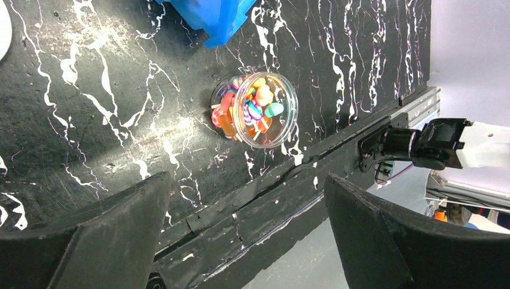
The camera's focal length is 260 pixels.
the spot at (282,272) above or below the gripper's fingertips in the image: below
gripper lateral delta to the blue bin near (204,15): left 1.6 in
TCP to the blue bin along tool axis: 6.4 in
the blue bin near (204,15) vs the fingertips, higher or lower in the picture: higher
